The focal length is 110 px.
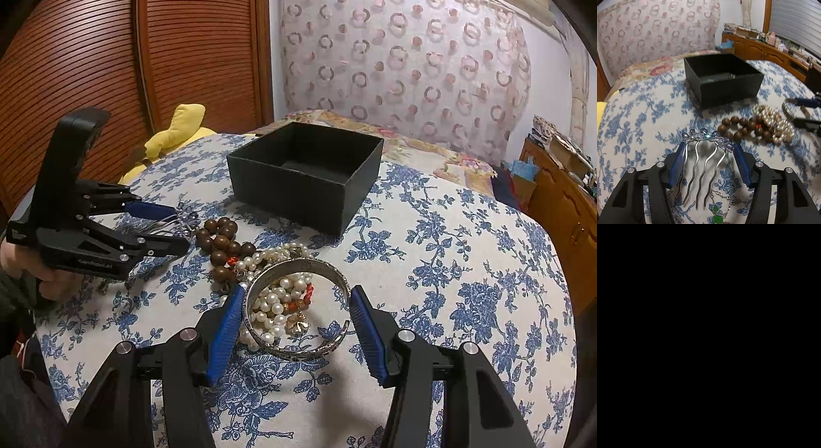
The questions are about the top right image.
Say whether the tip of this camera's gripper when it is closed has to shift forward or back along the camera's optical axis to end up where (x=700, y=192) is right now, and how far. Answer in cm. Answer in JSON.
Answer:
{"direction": "back", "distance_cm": 3.1}

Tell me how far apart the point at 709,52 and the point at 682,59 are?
15.84 inches

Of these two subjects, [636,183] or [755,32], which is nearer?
[636,183]

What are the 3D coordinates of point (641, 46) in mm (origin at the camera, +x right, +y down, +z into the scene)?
(-1180, -1175, 1311)

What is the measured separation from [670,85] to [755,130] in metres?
0.21

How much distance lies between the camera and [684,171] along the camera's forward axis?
0.12 meters

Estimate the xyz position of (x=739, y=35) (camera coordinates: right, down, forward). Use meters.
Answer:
(0.525, -1.360, 1.468)

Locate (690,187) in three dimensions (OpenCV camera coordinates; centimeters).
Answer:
(-2.3, 8.9, 10.2)

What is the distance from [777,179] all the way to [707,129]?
0.12m

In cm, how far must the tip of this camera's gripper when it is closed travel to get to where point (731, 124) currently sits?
5.4

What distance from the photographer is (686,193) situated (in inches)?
3.76

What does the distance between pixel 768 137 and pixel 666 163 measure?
0.14 m

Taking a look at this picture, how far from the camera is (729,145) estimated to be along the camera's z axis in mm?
121

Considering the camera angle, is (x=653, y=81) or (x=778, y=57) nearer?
(x=653, y=81)

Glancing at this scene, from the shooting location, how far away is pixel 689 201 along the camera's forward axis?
3.51 inches

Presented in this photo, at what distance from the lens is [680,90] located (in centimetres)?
22.4

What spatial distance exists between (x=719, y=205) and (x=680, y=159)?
74mm

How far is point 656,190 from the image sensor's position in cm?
4.5

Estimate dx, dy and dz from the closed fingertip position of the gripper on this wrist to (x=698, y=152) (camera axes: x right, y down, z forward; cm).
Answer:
(-1.6, 1.3, 0.5)

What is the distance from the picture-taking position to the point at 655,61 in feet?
3.59

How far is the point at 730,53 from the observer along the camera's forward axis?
249mm

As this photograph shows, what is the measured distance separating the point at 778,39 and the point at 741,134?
1.77 metres

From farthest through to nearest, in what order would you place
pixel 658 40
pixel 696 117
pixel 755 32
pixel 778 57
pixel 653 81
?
pixel 658 40
pixel 755 32
pixel 778 57
pixel 653 81
pixel 696 117

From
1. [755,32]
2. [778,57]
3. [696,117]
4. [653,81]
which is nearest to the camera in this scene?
[696,117]

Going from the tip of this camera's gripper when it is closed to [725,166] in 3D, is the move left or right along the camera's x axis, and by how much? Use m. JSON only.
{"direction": "right", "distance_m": 0.019}

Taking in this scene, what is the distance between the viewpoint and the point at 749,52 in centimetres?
142.8

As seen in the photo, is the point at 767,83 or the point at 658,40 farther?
the point at 658,40
